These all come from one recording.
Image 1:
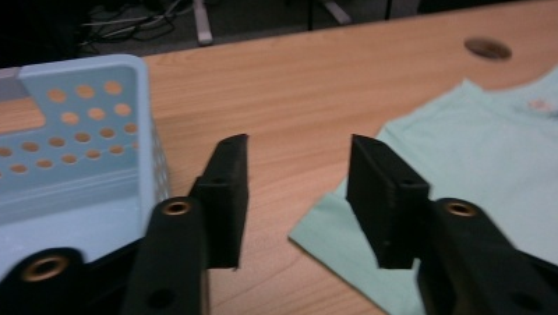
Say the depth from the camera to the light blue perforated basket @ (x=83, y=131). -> 19 centimetres
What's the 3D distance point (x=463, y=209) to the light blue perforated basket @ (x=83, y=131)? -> 20 centimetres
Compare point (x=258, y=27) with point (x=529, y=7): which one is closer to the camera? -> Point (x=529, y=7)
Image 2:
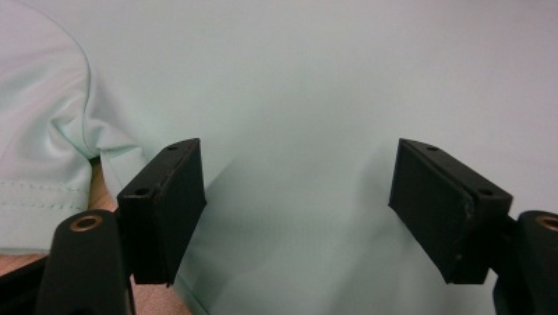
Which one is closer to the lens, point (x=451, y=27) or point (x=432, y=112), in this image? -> Point (x=432, y=112)
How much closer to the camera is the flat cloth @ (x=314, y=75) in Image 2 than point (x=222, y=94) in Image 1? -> 15 centimetres
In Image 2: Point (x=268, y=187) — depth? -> 11 centimetres
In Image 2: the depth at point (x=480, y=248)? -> 7 centimetres
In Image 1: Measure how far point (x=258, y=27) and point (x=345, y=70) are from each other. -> 141 centimetres
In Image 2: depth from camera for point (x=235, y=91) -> 13 centimetres
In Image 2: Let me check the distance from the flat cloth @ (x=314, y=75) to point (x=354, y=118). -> 3 centimetres
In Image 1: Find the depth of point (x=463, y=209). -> 7 centimetres
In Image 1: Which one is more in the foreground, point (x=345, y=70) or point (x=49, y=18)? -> Point (x=345, y=70)
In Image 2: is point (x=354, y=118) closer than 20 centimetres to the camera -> Yes
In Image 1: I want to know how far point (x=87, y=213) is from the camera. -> 20 centimetres
